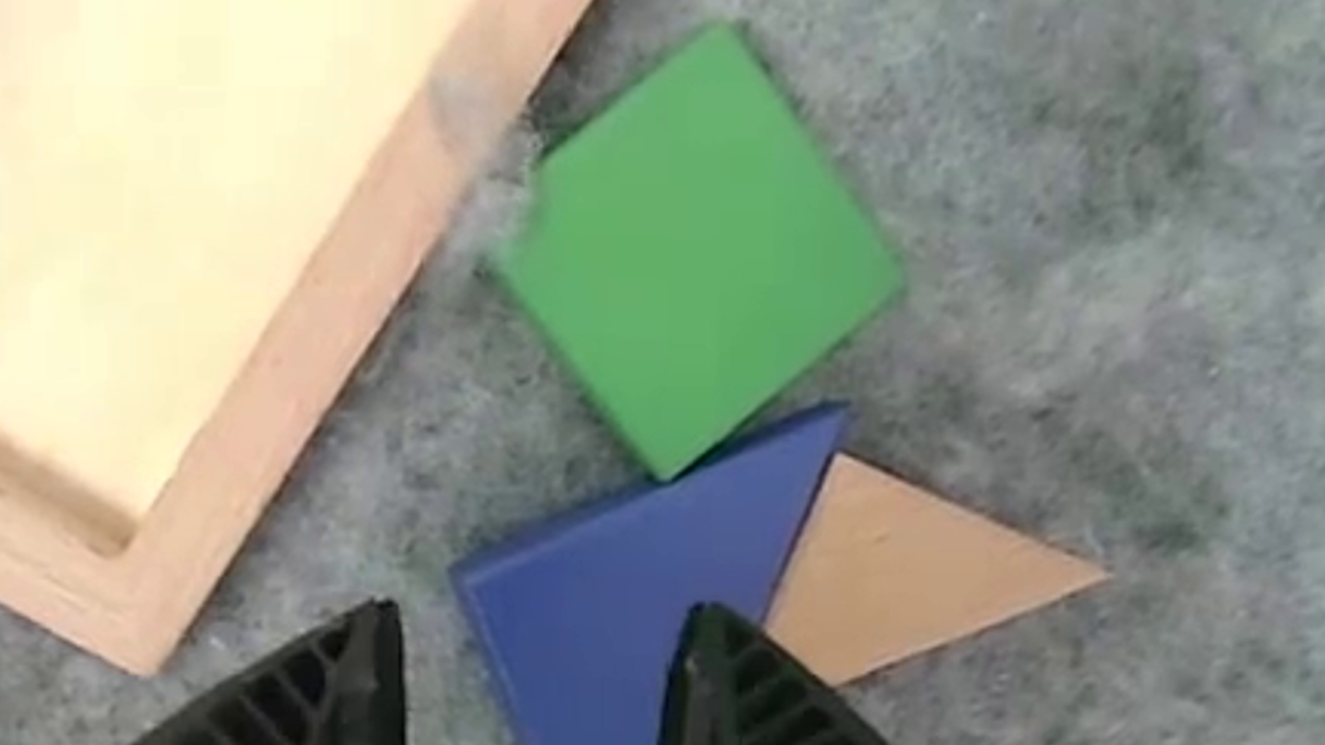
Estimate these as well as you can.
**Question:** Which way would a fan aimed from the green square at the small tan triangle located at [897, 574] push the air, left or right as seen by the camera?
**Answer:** right

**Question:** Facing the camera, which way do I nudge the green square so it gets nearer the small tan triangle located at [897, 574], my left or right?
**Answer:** left

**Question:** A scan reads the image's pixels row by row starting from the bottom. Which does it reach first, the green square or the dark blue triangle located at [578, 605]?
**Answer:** the dark blue triangle

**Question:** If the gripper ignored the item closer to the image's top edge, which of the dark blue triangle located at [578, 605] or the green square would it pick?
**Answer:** the dark blue triangle

